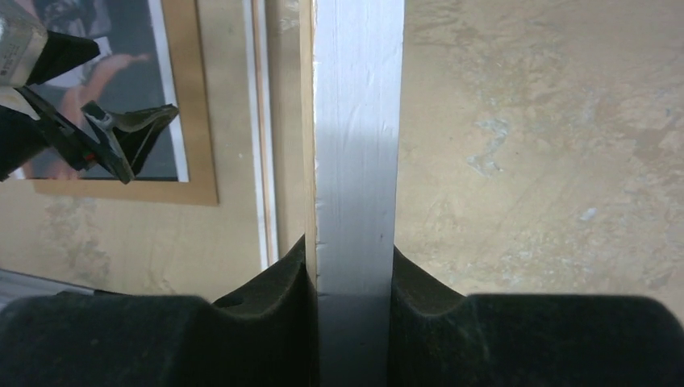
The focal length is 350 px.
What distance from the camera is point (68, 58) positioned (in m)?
0.312

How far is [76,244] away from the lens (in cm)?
52.4

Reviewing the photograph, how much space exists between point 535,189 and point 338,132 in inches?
12.91

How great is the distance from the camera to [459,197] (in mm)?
365

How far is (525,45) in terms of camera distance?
12.28 inches

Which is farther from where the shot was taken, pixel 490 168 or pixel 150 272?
pixel 150 272

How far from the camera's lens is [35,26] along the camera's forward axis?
0.275 m

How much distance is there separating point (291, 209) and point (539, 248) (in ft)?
0.898

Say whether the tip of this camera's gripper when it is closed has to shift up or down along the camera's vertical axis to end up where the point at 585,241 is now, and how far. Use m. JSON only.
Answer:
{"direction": "down", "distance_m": 0.027}

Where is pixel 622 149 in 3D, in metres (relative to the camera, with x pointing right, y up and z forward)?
(0.250, 0.046, 0.317)

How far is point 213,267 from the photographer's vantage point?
0.470m

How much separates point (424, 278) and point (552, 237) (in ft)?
1.060

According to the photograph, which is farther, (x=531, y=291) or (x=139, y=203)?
(x=139, y=203)

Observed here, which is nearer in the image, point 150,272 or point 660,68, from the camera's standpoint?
point 660,68

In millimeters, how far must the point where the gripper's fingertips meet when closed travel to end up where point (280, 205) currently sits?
281

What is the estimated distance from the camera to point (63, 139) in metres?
0.256

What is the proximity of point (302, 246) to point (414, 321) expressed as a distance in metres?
0.072

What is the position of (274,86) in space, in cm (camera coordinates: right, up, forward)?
(-8.0, 12.2, 37.9)

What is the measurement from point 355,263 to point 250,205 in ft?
1.195

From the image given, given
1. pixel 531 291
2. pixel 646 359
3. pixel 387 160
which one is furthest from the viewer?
pixel 531 291

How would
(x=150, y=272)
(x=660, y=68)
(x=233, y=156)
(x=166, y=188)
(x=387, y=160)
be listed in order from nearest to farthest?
(x=387, y=160), (x=660, y=68), (x=233, y=156), (x=166, y=188), (x=150, y=272)

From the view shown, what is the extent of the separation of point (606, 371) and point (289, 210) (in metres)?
0.399

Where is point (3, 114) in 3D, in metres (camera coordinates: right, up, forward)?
(-0.227, 0.056, 0.228)

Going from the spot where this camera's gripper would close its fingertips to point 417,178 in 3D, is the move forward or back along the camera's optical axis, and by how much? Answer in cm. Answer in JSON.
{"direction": "forward", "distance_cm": 22.0}

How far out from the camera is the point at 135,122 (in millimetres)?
275

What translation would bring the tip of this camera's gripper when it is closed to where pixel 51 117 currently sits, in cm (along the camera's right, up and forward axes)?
(-20.3, 7.2, 8.8)

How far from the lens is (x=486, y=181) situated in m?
0.354
